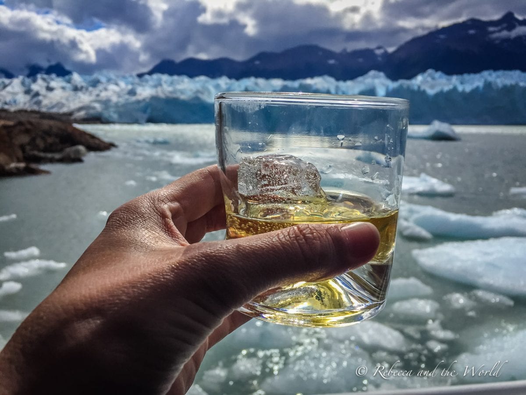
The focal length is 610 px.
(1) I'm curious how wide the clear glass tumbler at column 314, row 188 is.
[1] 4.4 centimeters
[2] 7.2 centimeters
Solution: 2
